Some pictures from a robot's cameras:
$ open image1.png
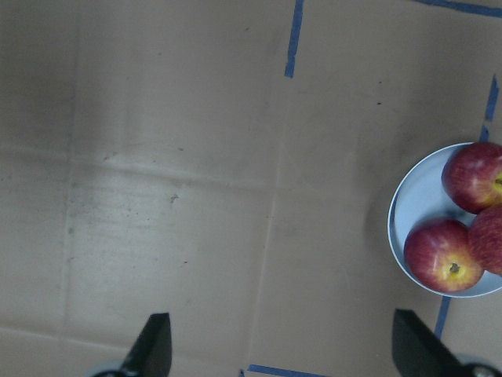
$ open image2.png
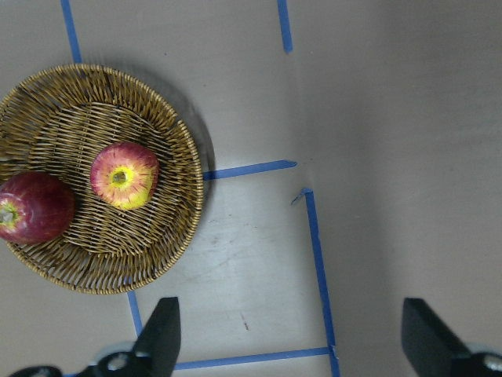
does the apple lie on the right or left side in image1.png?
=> right
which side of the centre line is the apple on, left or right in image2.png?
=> left
